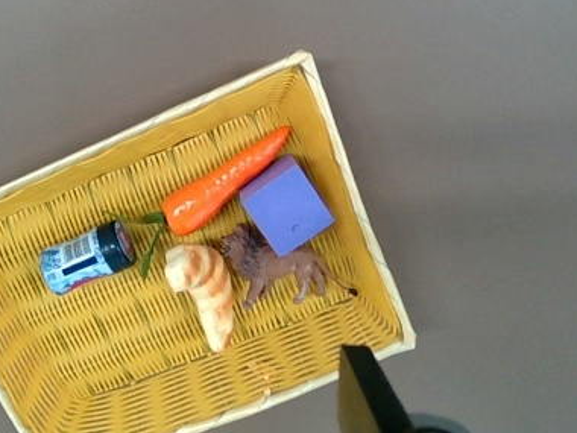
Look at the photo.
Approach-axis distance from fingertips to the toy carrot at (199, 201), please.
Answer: 37.0cm from the fingertips.
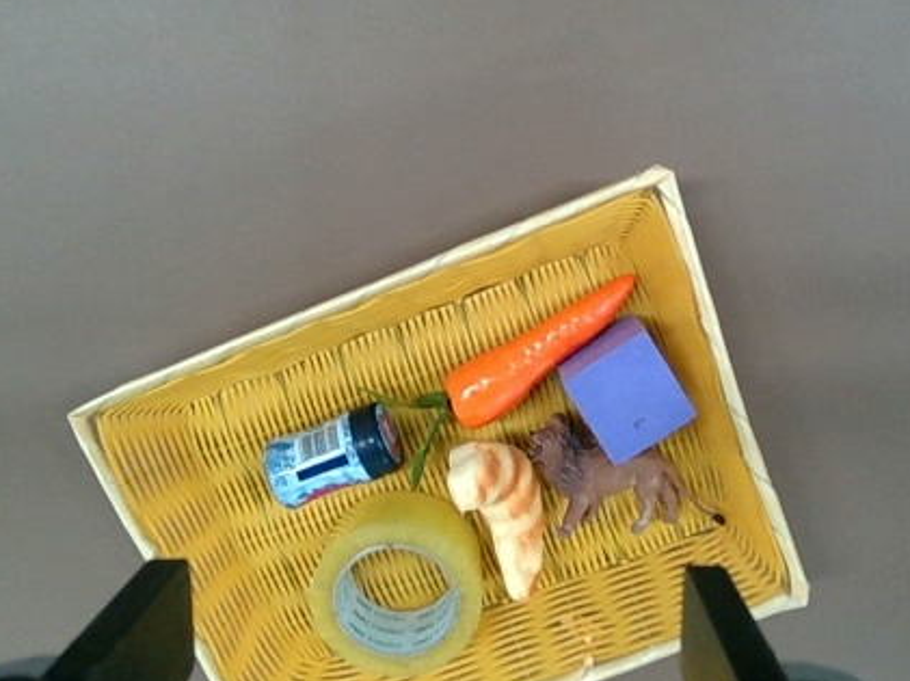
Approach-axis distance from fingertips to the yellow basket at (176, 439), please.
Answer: 38.9cm from the fingertips.
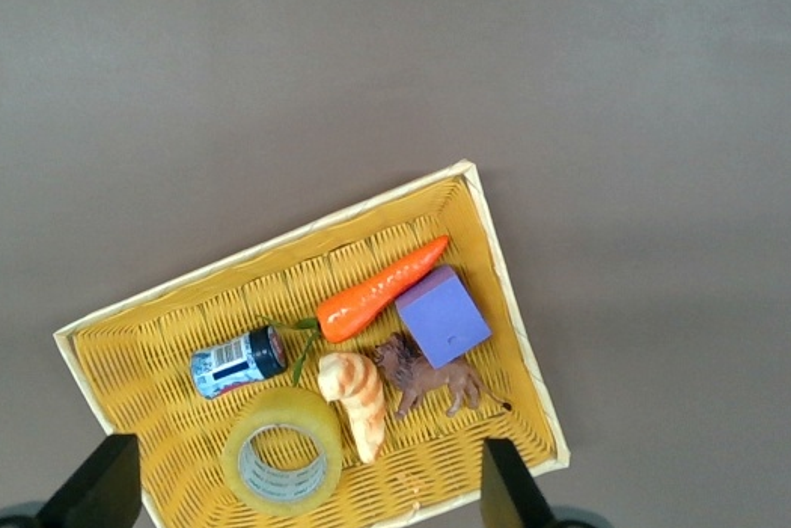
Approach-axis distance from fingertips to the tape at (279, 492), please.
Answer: 37.2cm from the fingertips.
